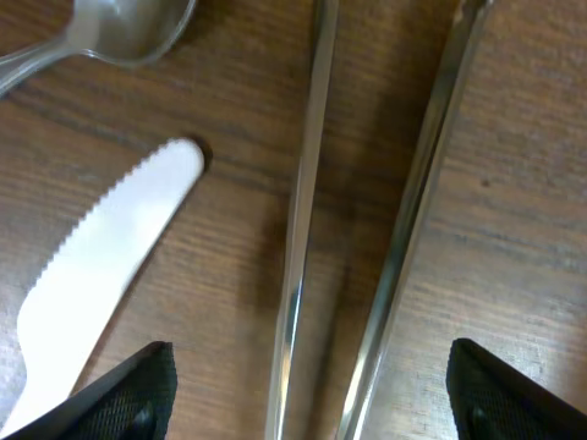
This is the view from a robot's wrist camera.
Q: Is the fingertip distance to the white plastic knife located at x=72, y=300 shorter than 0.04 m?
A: No.
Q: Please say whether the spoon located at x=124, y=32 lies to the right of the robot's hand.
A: No.
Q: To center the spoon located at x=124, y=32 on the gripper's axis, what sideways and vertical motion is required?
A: 47 mm left and 71 mm up.
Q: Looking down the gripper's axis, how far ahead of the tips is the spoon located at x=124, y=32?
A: 38 mm.
